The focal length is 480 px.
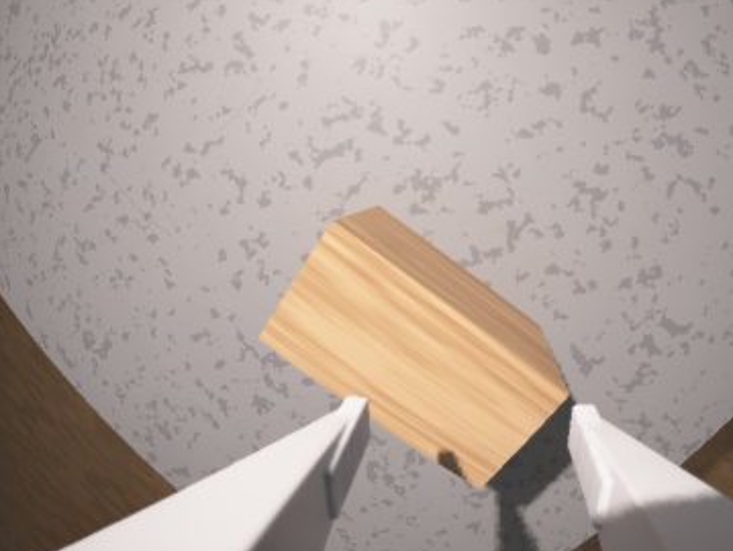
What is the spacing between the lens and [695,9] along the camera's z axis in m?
0.192

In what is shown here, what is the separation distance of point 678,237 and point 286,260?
21.8 cm

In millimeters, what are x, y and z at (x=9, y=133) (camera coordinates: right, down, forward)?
(-286, -112, 301)

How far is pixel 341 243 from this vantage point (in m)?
0.171

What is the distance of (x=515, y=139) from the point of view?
0.231 m

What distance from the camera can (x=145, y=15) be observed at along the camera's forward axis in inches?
10.21

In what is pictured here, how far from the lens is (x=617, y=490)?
0.072m

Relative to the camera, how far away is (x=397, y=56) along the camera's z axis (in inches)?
9.25

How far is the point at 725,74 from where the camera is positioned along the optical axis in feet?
0.643

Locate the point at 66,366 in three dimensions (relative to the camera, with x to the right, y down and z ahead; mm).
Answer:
(-240, 66, 328)

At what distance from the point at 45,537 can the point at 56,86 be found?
2.406 metres

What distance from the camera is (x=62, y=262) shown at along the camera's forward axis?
1.012 feet

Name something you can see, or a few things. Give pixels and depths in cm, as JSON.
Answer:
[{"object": "block", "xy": [417, 343], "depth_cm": 17.2}]
